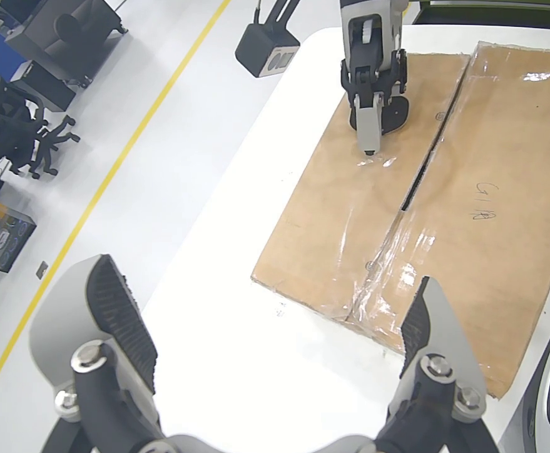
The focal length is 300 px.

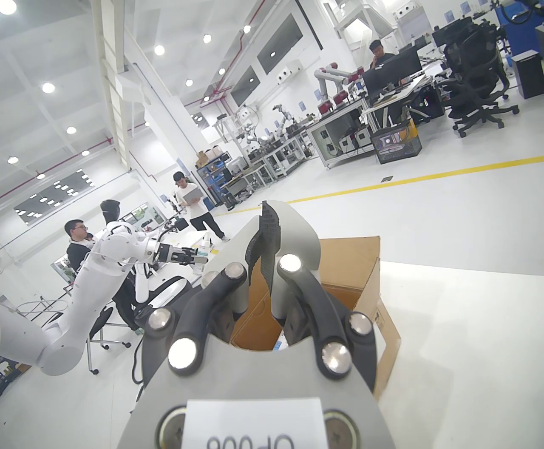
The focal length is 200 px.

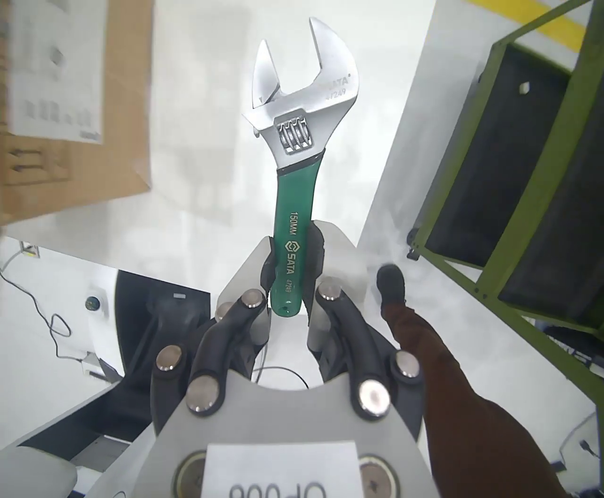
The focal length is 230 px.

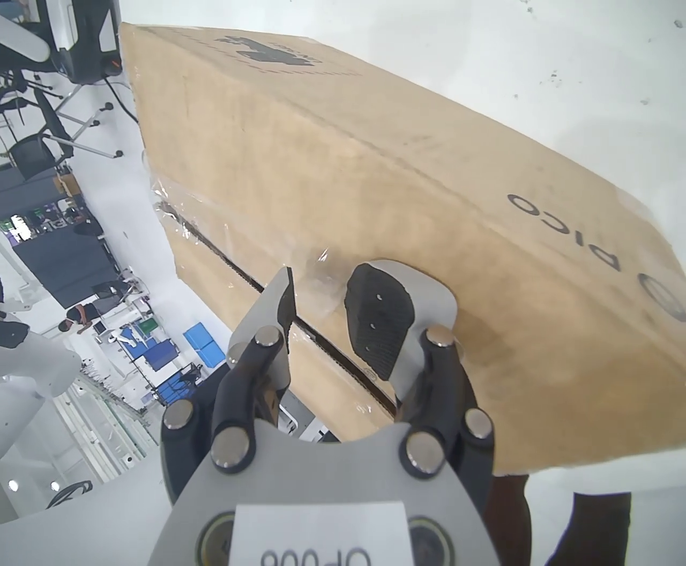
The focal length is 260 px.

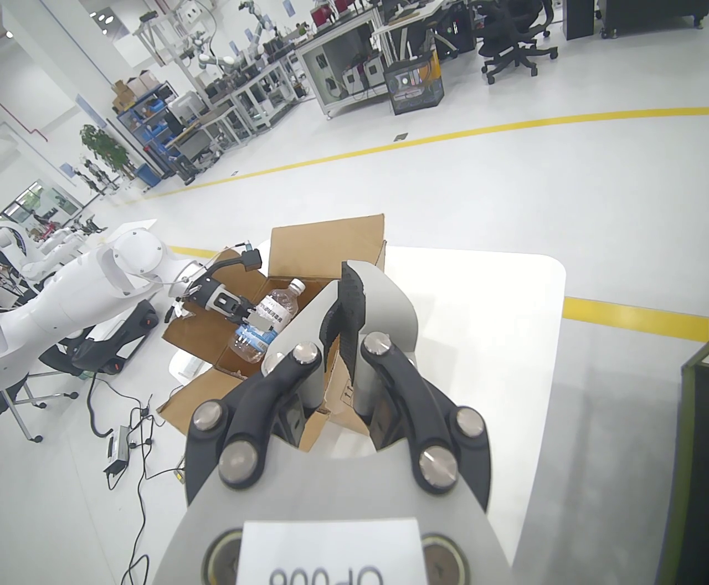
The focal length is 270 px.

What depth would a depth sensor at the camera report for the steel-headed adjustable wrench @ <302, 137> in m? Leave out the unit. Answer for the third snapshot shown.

0.102

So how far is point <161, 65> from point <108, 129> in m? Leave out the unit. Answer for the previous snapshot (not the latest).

2.900

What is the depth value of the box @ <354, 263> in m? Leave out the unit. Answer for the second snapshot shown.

0.465

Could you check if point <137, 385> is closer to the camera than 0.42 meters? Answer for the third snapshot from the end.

No.

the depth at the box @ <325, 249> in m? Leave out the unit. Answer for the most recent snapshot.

0.541

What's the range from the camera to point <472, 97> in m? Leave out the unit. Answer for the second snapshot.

1.976

